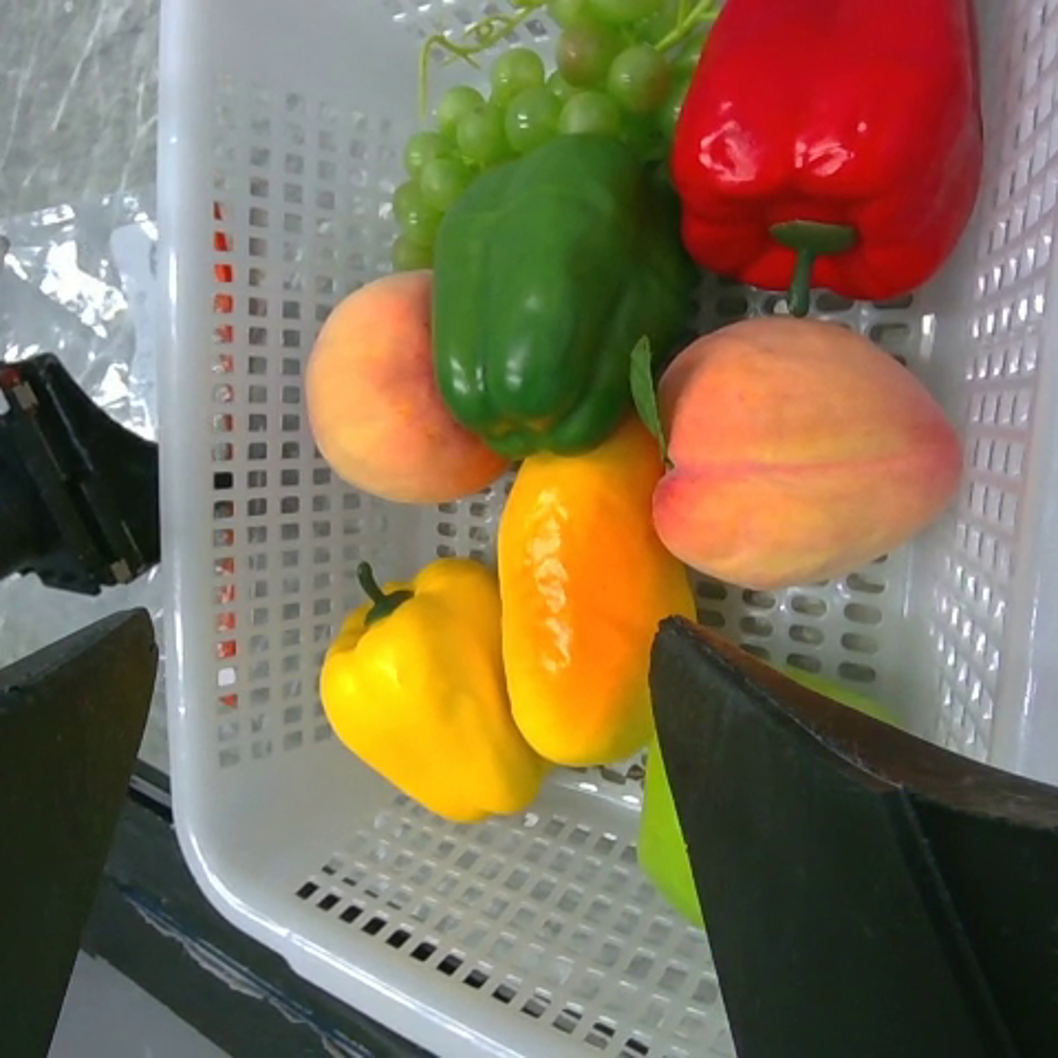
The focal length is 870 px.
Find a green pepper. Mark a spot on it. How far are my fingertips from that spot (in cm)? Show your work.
Where the fingertips would meet: pixel (395, 632), depth ≈ 14.9 cm
Green pepper: pixel (565, 265), depth ≈ 22.8 cm
Ahead = object depth - fingertip depth = 22.8 - 14.9 = 7.9 cm
Right of the fingertips ≈ 4.2 cm
Down from the fingertips ≈ -8.7 cm
Distance = √(ahead² + right² + down²) = √(7.9² + 4.2² + (-8.7)²) = 12.5 cm
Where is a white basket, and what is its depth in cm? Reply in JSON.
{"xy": [510, 935], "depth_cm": 27.8}
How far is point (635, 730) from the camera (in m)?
0.268
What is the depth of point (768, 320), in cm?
22.7
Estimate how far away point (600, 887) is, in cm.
28.9
